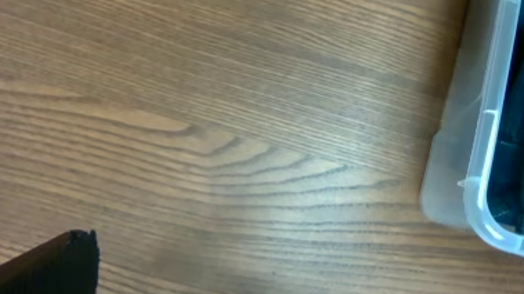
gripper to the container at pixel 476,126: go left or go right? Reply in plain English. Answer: My answer: right.
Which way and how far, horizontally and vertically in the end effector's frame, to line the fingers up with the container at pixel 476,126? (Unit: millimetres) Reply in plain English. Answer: Go 98 mm right and 60 mm down.
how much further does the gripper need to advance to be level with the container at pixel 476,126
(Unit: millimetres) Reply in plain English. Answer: Around 162 mm to go.
